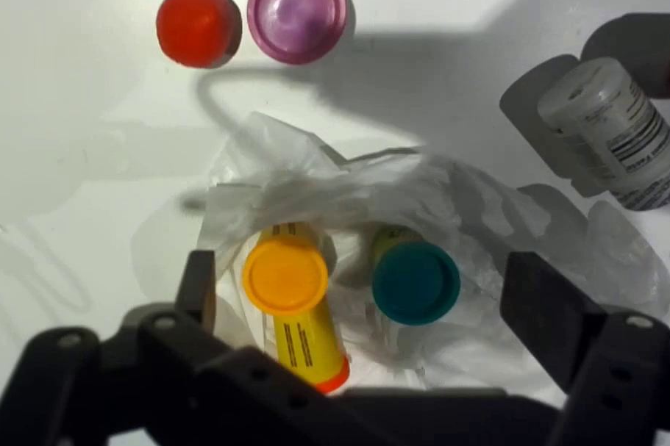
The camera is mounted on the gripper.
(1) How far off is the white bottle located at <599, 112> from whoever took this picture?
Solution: 285 mm.
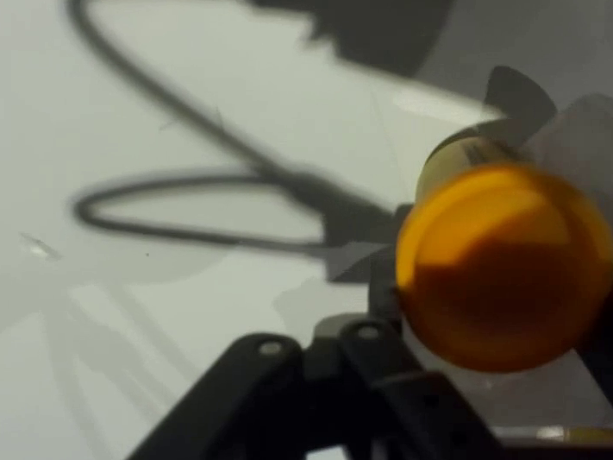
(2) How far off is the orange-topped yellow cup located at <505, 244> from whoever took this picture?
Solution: 146 mm.
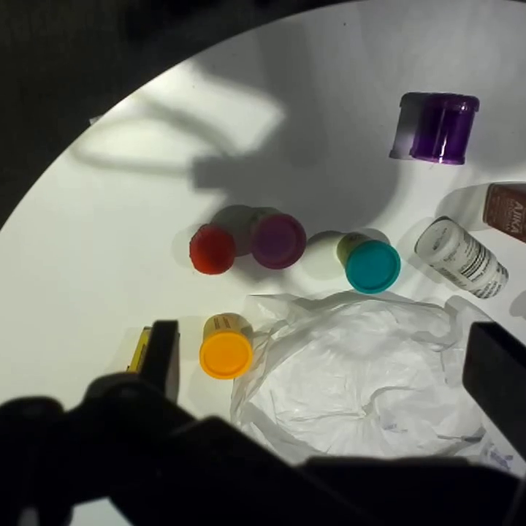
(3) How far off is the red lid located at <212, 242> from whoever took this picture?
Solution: 491 mm.
